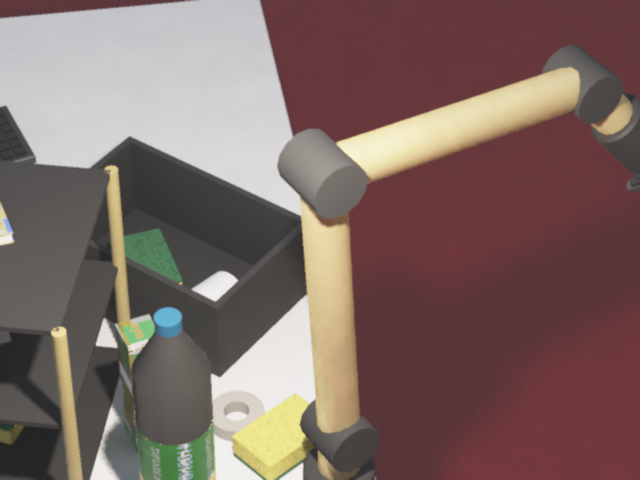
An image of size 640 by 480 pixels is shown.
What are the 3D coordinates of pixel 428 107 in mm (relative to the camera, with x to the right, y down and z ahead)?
(220, -268, 4153)

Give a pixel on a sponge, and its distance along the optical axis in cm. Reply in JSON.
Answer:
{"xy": [274, 440], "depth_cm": 245.1}

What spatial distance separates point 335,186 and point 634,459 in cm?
151.6

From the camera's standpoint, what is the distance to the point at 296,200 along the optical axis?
2.836 metres

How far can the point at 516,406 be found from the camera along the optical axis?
138.96 inches

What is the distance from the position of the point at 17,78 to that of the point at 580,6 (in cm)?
172.6

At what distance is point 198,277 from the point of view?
2.714 m

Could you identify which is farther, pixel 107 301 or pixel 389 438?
pixel 389 438

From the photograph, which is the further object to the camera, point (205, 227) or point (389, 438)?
point (389, 438)

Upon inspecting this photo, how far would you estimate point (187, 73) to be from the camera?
3.053 metres

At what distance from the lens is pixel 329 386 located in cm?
229.6

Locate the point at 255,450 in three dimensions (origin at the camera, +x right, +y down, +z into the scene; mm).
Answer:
(-77, 250, 2439)

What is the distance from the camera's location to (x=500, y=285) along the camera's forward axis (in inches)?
147.95

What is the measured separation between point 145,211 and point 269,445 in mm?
495

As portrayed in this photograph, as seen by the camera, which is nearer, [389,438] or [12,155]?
[12,155]

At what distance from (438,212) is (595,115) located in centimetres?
156.3

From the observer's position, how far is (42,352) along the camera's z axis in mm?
2394

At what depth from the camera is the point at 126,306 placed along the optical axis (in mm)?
2551
